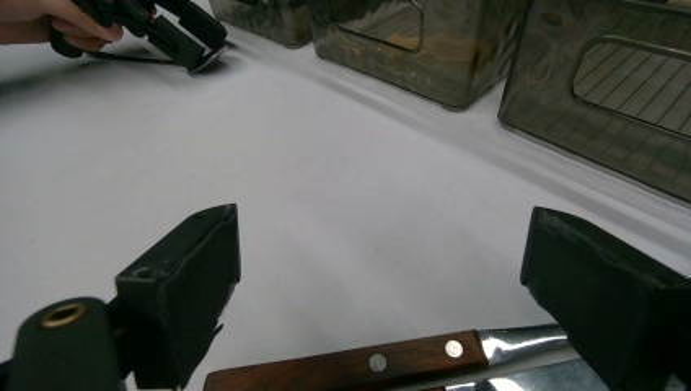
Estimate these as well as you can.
the wooden-handled utensil at (357,362) depth value: 123 millimeters
pixel (675,228)/pixel (470,359) closer to camera: pixel (470,359)
pixel (512,131) observed depth: 210 millimeters
